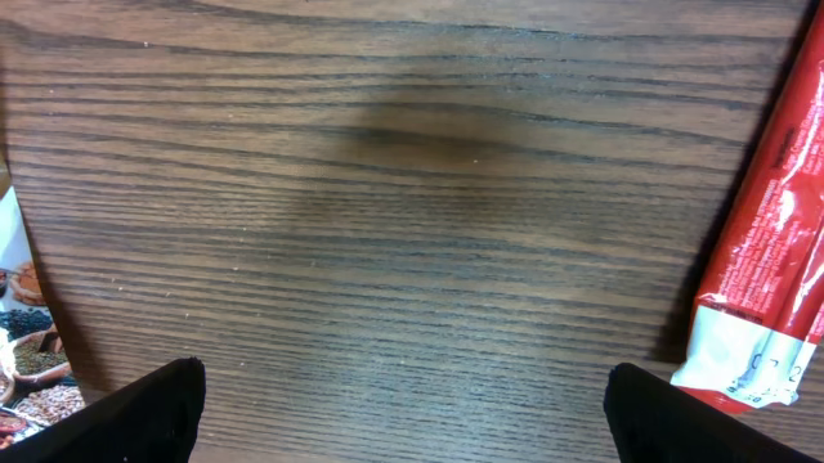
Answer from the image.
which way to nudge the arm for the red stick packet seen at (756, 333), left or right right
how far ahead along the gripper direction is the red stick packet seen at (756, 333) 0.7 inches
